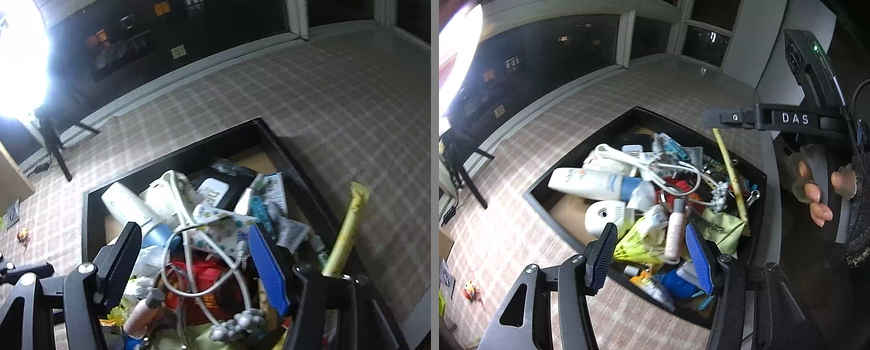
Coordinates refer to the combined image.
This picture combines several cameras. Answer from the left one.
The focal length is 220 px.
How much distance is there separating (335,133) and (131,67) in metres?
0.52

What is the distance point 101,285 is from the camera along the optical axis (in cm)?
6.2

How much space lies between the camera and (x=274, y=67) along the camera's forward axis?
0.51m

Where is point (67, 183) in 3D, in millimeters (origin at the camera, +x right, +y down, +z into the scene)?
(-339, 22, 412)

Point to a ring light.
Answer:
(5, 52)

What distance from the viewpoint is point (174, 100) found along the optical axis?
50.1 centimetres

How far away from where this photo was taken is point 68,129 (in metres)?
0.52

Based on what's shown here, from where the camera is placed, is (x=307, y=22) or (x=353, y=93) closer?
(x=353, y=93)

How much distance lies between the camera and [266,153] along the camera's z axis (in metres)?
0.34

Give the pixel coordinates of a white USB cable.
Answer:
(243, 286)

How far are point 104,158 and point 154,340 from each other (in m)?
0.39

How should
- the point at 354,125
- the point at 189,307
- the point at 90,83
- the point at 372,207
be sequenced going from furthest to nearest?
the point at 90,83
the point at 354,125
the point at 372,207
the point at 189,307

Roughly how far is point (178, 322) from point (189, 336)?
19 mm

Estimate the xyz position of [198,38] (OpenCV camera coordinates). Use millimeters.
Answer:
(-38, -389, 521)

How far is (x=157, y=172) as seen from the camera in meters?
0.33

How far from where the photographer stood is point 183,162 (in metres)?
0.33

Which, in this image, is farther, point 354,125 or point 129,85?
point 129,85

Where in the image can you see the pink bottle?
(141, 314)

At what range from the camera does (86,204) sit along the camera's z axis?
0.30 meters

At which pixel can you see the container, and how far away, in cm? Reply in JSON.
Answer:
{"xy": [86, 216], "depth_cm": 28.9}

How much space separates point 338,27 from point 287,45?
1.091ft
